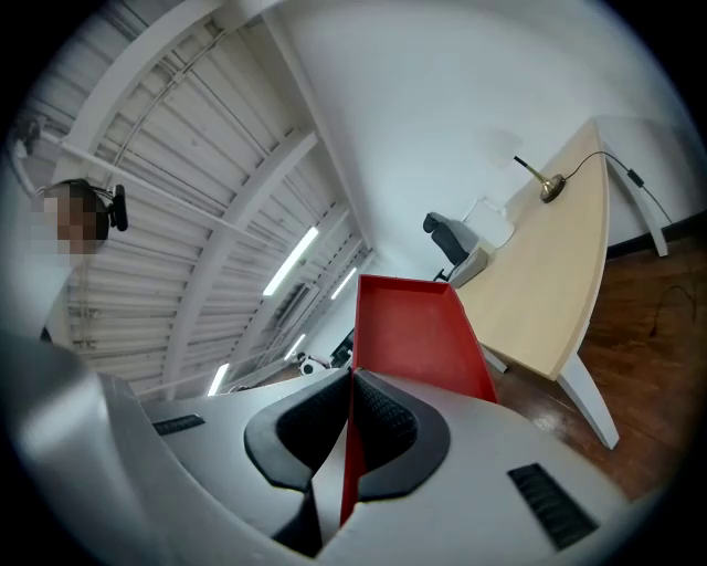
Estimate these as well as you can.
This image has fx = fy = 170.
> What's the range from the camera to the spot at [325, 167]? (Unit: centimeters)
227.9
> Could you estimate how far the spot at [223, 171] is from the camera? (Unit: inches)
53.4
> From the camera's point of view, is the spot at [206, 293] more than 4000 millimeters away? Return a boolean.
False
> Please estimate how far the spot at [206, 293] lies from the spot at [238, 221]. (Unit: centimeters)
109.1
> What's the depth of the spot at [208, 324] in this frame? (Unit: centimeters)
251.3
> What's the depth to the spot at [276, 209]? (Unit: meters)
2.347
